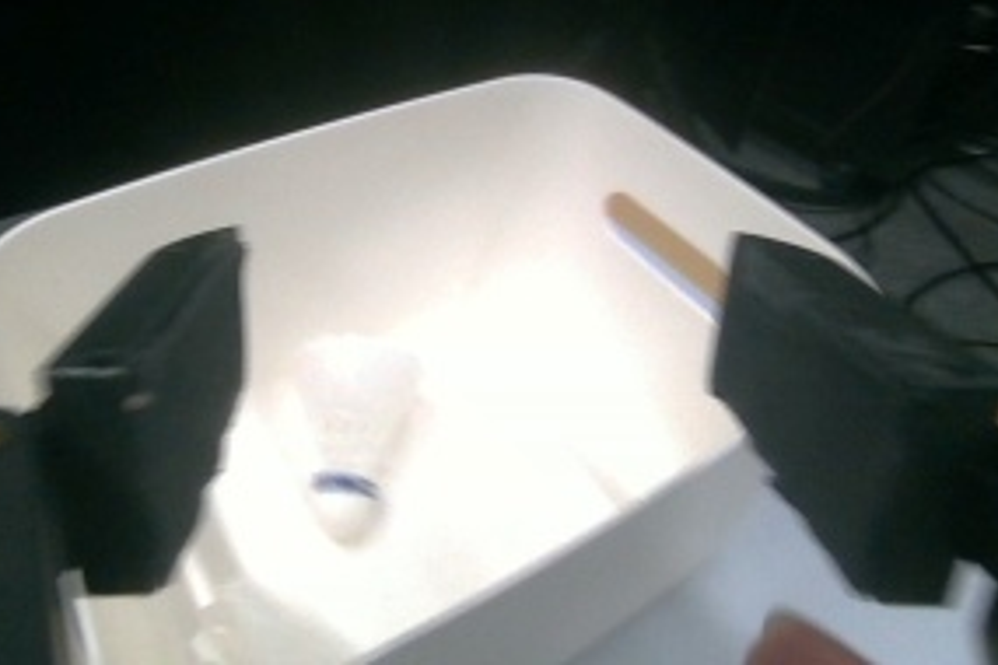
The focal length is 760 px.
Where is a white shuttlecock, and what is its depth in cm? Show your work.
Position in the image: (358, 372)
Edges: (358, 337), (358, 537)
Size in the image = 537 − 337 = 200 px
Physical size ≈ 8.6 cm
Depth = focal length × physical size ÷ size in the image = 760 × 8.6 ÷ 200 = 32.7 cm
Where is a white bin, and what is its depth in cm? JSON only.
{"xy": [435, 222], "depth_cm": 36.1}
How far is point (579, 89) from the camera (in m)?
0.326
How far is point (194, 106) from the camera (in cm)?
129.5
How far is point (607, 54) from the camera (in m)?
1.458
